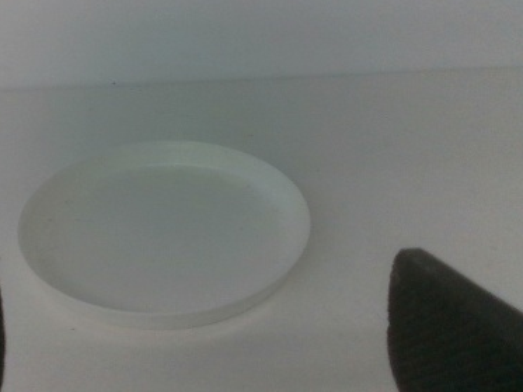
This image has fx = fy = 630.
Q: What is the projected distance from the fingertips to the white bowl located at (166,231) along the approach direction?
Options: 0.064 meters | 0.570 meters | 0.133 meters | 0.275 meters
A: 0.275 meters
